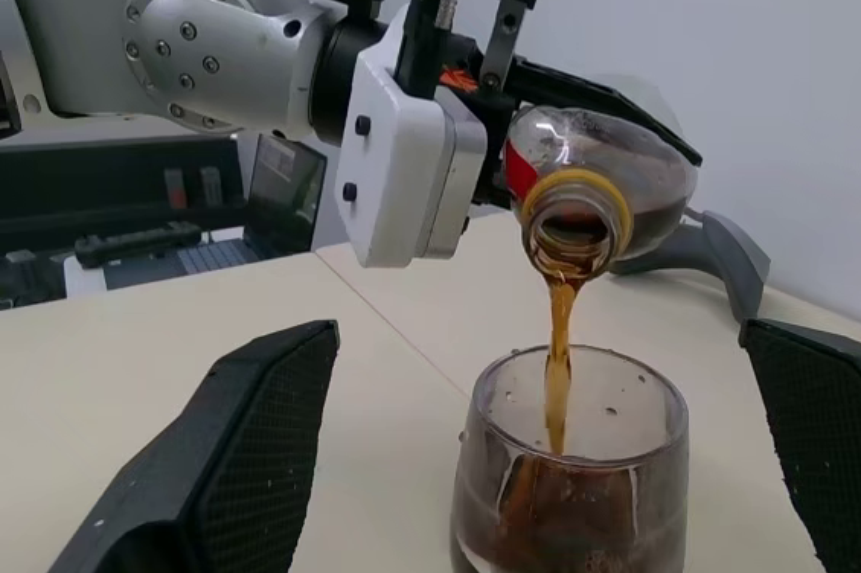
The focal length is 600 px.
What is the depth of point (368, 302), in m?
0.58
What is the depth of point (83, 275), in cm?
90.3
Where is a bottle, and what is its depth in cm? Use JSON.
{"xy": [601, 189], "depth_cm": 16.4}
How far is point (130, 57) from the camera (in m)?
0.21
